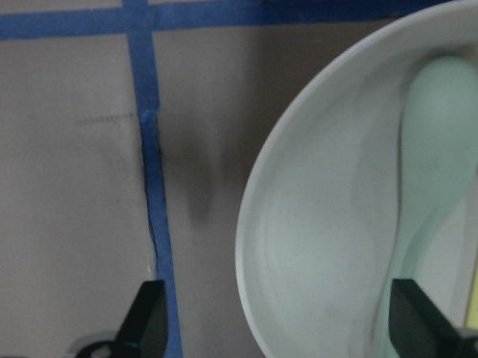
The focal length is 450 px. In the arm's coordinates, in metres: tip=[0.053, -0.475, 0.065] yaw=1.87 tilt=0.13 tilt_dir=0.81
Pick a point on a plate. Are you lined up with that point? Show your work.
Plate: at (318, 218)
Going straight down, the gripper lands at: (265, 236)
Offset right in the picture ≈ 0.026 m
Offset up in the picture ≈ 0.007 m
Picture right, in the arm's axes = (cos(yaw), sin(yaw)) = (cos(1.87), sin(1.87)) = (-0.295, 0.956)
Picture up, in the arm's axes = (-sin(yaw), cos(yaw)) = (-0.956, -0.295)
Move = offset right × picture right + offset up × picture up = 0.026 × (-0.295, 0.956) + 0.007 × (-0.956, -0.295) = (-0.014, 0.023) m
Goal = tip + move = (0.053, -0.475) + (-0.014, 0.023) = (0.039, -0.452) m
Length of the move = √((-0.014)² + 0.023²) = 0.027 m
Lined up (within 0.02 m)? 0.027 ≥ 0.02, so no
